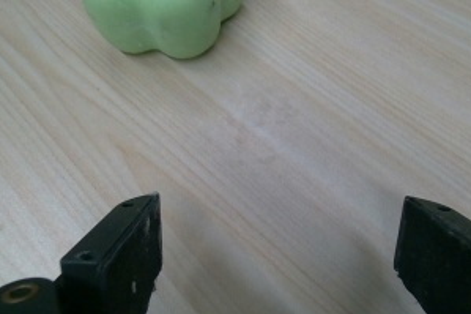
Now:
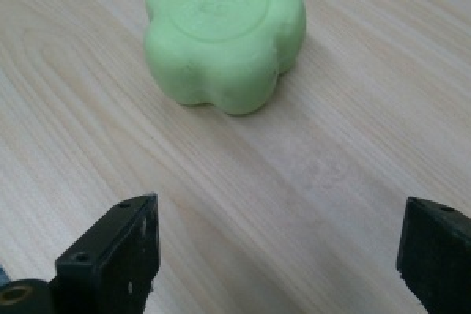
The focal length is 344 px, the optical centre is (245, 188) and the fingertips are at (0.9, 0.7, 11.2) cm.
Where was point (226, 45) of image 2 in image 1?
out of view
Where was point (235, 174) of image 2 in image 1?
[184, 117]
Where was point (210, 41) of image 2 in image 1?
out of view
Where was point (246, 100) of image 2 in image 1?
[187, 35]
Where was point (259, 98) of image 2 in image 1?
[202, 35]
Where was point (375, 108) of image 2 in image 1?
[328, 44]
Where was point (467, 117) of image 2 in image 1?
[424, 47]
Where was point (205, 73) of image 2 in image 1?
[139, 4]
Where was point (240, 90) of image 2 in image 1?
[177, 20]
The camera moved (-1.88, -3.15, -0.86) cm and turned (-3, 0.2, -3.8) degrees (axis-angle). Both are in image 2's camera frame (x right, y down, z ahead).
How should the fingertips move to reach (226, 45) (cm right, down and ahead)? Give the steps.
Same point in image 1: out of view, so can't triangulate
Depth by eye ~ 12.1 cm
Right of the camera = (x - centre x) * depth / focal length = (226 - 245) * 12.1 / 344 = -0.7 cm
Down from the camera = (y - centre y) * depth / focal length = (45 - 188) * 12.1 / 344 = -5.0 cm
Offset = (right, down, depth) - fingertips = (-0.7, -5.0, 12.1) - (0.9, 0.7, 11.2) = (-1.6, -5.7, 0.9) cm
Would the fingertips close on that exact spot? no
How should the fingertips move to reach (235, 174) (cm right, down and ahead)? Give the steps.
Same point in image 1: (184, 117)
Lens distortion: small
With the camera's turn undone = (184, 117) rotated by (3, -0.2, 3.8) degrees = (187, 94)
Disparity in y = 94 - 174 = -80 px
Pixels from centre = 94 - 188 = -94 px
Depth = (focal length * move down - pixels from centre * move ahead) / disparity = (344 * (-3.15) - (-94) * (-0.86)) / (-80) = (-1083.6 - 80.84) / (-80) = -1164.44 / (-80) = 14.6 cm
Right of the camera = (x - centre x) * depth / focal length = (235 - 245) * 14.6 / 344 = -0.4 cm
Down from the camera = (y - centre y) * depth / focal length = (174 - 188) * 14.6 / 344 = -0.6 cm
Offset = (right, down, depth) - fingertips = (-0.4, -0.6, 14.6) - (0.9, 0.7, 11.2) = (-1.3, -1.3, 3.4) cm
Would the fingertips close on that exact spot? no
